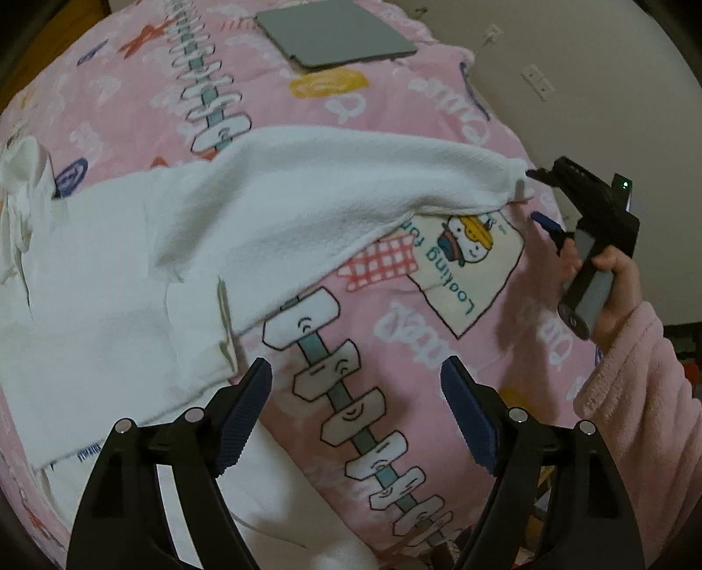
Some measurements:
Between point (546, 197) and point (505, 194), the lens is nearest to point (505, 194).
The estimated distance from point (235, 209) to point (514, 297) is 33.6 centimetres.
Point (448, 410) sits 27.1 centimetres from the camera.
